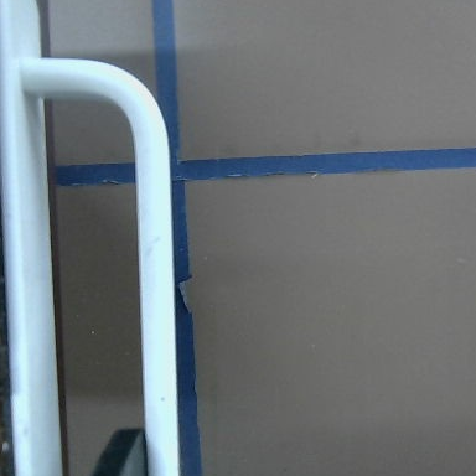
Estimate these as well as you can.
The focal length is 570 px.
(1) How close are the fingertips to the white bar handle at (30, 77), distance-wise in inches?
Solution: 4.8 inches
